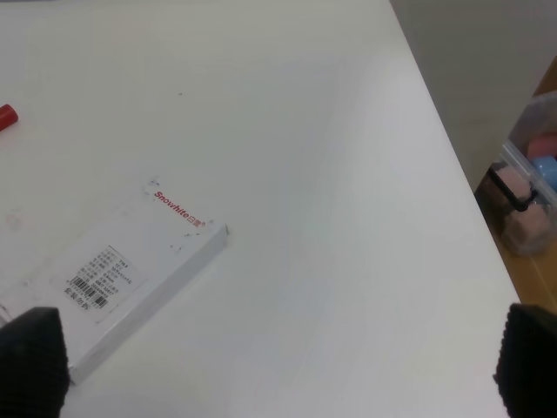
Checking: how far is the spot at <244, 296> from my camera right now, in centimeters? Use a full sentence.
As far as I can tell, the spot at <244, 296> is 38.3 centimeters from the camera.

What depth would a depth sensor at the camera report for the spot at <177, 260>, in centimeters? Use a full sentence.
Relative to the camera, the spot at <177, 260> sits at a depth of 37.1 centimeters.

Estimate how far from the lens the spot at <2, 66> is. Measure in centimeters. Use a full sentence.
Seen from the camera, the spot at <2, 66> lies at a depth of 52.9 centimeters.

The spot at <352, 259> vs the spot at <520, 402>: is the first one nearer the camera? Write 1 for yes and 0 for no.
0

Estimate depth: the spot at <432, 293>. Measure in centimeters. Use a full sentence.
The distance from the camera to the spot at <432, 293> is 39.2 centimeters.

